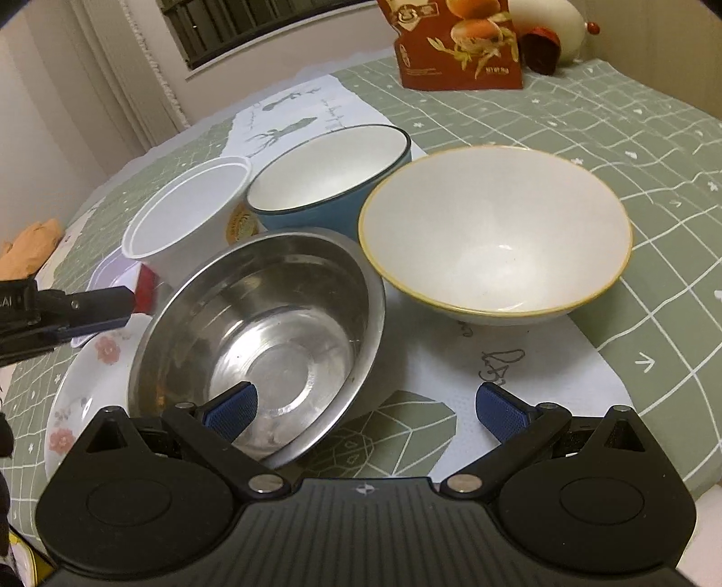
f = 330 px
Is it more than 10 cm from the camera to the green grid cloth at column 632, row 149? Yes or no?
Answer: yes
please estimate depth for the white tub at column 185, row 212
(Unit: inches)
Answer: ~13 in
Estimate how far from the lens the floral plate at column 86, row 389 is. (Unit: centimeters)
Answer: ~25 cm
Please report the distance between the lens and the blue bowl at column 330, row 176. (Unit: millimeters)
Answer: ~304 mm
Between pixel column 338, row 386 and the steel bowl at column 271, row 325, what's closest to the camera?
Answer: pixel column 338, row 386
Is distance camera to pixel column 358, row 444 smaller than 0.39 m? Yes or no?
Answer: yes
